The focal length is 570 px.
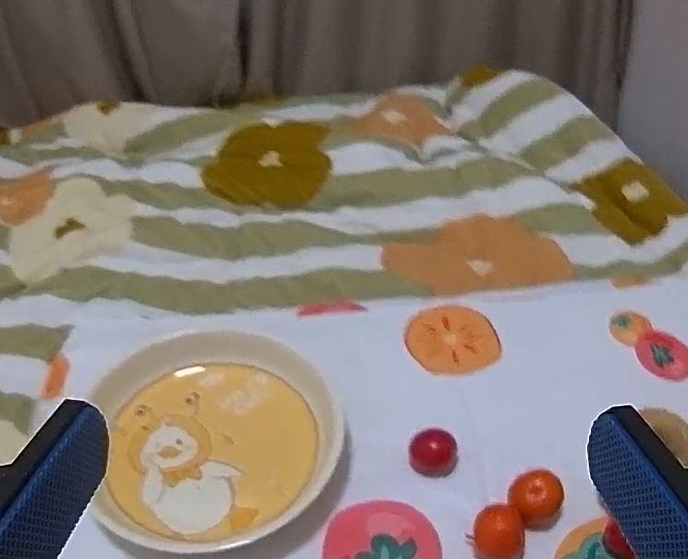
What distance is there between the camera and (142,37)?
1.246 metres

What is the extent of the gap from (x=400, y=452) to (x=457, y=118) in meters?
1.023

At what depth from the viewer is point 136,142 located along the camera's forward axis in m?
1.211

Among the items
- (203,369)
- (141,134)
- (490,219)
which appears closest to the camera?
(203,369)

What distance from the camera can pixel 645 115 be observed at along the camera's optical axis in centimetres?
131.9

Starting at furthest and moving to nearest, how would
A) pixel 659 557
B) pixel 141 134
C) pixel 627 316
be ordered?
1. pixel 141 134
2. pixel 627 316
3. pixel 659 557

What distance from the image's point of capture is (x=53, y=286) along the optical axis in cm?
84.9

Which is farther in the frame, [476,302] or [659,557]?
[476,302]

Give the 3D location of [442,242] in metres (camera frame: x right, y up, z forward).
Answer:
(0.155, 0.059, 0.890)

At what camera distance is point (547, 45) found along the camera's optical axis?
139.7cm

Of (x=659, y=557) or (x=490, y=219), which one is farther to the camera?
(x=490, y=219)

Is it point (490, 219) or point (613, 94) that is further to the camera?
point (613, 94)

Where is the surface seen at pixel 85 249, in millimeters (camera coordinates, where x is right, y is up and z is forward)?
(-438, 47, 897)

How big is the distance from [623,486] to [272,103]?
4.417 ft

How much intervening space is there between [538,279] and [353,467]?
1.684 ft

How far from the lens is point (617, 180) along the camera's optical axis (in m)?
0.982

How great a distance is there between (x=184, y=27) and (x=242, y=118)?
267mm

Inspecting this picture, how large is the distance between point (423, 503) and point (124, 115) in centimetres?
118.5

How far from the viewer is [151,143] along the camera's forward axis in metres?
1.197

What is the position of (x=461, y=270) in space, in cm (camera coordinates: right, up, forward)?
(17.4, 1.3, 83.2)

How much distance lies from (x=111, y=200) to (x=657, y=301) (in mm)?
913

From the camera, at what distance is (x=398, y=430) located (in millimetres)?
411

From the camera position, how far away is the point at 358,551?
1.100 ft
